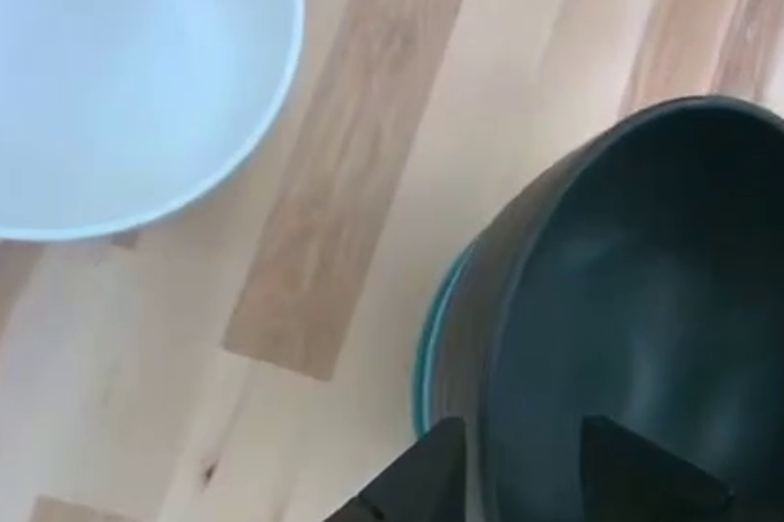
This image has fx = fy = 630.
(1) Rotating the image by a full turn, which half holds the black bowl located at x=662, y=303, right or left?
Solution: right
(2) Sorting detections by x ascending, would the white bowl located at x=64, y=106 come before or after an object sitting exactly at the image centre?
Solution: before
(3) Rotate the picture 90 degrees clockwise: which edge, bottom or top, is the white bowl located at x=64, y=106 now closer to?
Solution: top
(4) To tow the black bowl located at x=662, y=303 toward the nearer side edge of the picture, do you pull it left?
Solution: no
